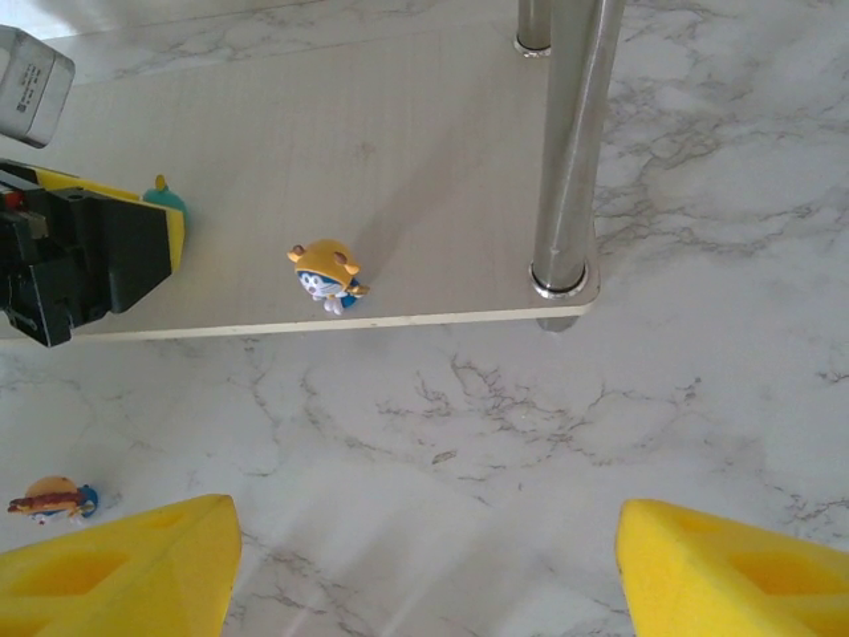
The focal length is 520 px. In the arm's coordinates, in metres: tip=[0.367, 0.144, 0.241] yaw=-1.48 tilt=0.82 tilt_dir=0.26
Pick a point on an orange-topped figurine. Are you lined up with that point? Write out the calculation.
Orange-topped figurine: pixel (326, 272)
Where the gripper would land if lowered vertically: (499, 526)
Offset right in the picture ≈ -0.072 m
Offset up in the picture ≈ 0.115 m
Picture right, in the arm's axes = (cos(yaw), sin(yaw)) = (cos(-1.48), sin(-1.48)) = (0.091, -0.996)
Picture up, in the arm's axes = (-sin(yaw), cos(yaw)) = (0.996, 0.091)
Move = offset right × picture right + offset up × picture up = -0.072 × (0.091, -0.996) + 0.115 × (0.996, 0.091) = (0.108, 0.082) m
New position = tip + move = (0.367, 0.144) + (0.108, 0.082) = (0.475, 0.226) m
Length of the move = √(0.108² + 0.082²) = 0.136 m
Lined up (within 0.02 m)? 0.136 ≥ 0.02, so no
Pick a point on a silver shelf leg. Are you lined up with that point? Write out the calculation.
Silver shelf leg: pixel (571, 146)
Where the gripper would land if lowered vertically: (499, 526)
Offset right in the picture ≈ 0.039 m
Offset up in the picture ≈ 0.116 m
Picture right, in the arm's axes = (cos(yaw), sin(yaw)) = (cos(-1.48), sin(-1.48)) = (0.091, -0.996)
Picture up, in the arm's axes = (-sin(yaw), cos(yaw)) = (0.996, 0.091)
Move = offset right × picture right + offset up × picture up = 0.039 × (0.091, -0.996) + 0.116 × (0.996, 0.091) = (0.119, -0.028) m
New position = tip + move = (0.367, 0.144) + (0.119, -0.028) = (0.486, 0.116) m
Length of the move = √(0.119² + (-0.028)²) = 0.122 m
Lined up (within 0.02 m)? 0.122 ≥ 0.02, so no
